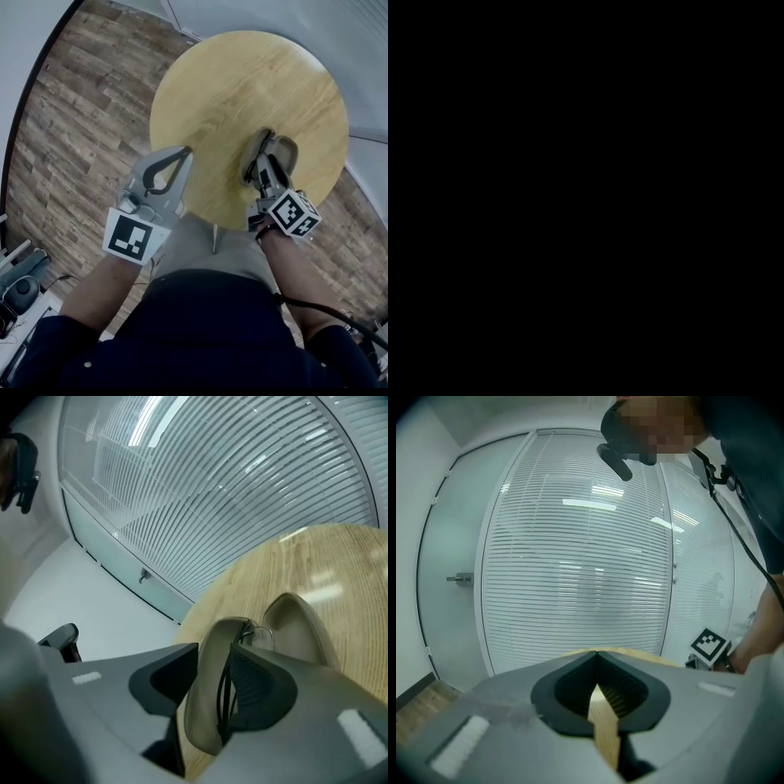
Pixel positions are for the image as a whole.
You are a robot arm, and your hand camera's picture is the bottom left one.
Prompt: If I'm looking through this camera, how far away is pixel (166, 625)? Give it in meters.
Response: 1.747 meters

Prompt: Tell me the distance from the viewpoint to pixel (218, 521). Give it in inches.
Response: 15.6 inches

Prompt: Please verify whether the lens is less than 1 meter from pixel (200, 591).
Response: yes

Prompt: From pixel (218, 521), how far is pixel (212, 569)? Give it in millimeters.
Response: 259 millimeters

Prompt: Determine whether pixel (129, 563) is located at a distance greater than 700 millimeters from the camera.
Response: yes

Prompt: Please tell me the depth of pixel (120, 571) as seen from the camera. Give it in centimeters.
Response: 124.4 centimeters

